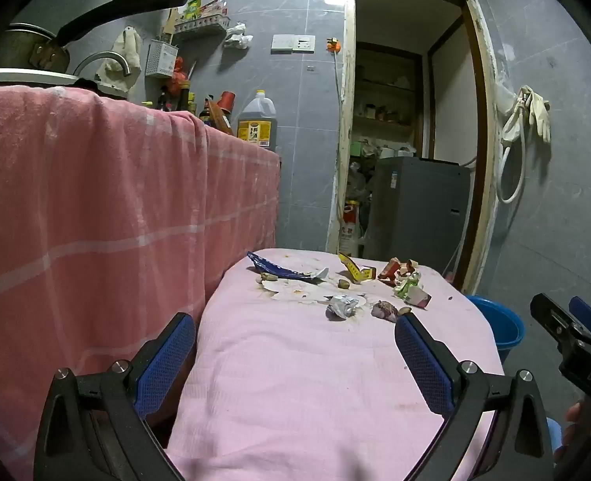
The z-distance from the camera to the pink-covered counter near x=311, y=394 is 7.5 in.
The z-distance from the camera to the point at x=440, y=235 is 48.4 in.
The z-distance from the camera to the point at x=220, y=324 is 10.9 in.
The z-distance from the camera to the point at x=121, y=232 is 6.2 in.
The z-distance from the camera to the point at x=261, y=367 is 8.6 in.
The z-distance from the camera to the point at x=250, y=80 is 30.9 in.
